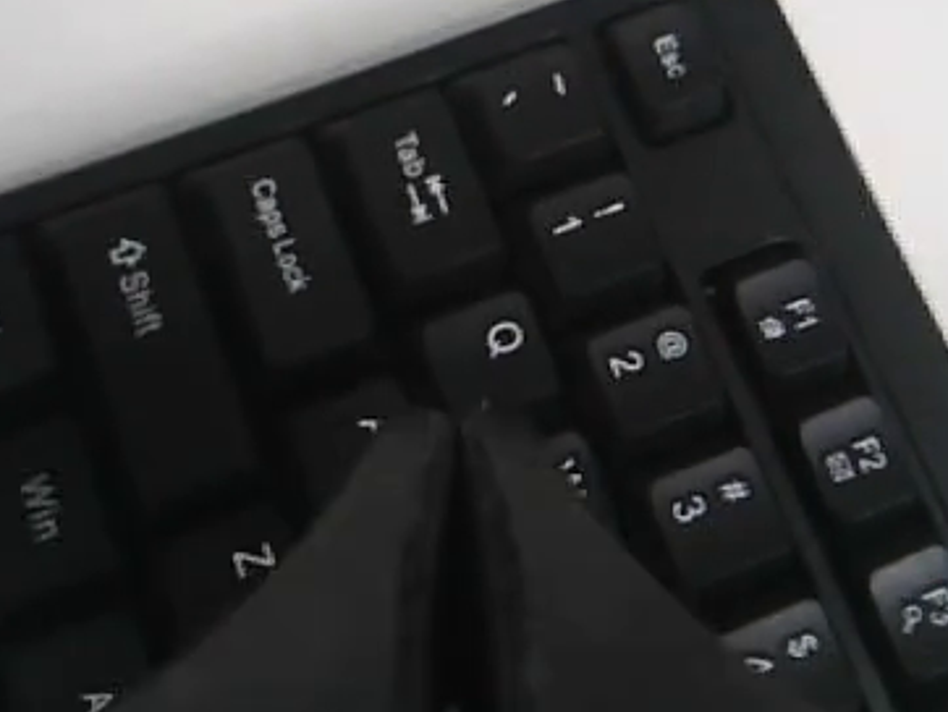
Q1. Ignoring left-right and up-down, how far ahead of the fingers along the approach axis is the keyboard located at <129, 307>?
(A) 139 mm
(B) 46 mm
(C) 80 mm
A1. B

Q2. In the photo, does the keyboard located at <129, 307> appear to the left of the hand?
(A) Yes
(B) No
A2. A

